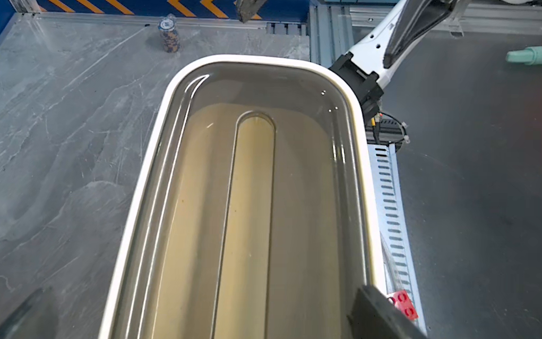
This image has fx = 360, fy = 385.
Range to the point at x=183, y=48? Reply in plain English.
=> The distance between the lens and the point at x=183, y=48 is 73.7 centimeters.
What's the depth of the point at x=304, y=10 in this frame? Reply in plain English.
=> The distance between the lens and the point at x=304, y=10 is 80.9 centimeters.
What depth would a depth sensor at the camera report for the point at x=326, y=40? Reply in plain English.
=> From the lens, the point at x=326, y=40 is about 76.3 centimeters away.
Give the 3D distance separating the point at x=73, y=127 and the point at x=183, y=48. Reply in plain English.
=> The distance separating the point at x=73, y=127 and the point at x=183, y=48 is roughly 27.7 centimeters.
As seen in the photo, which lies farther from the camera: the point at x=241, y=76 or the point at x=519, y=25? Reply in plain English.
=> Depth comparison of the point at x=241, y=76 and the point at x=519, y=25: the farther is the point at x=519, y=25.
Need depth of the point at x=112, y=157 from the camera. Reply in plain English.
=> In camera coordinates, the point at x=112, y=157 has a depth of 61.0 centimeters.
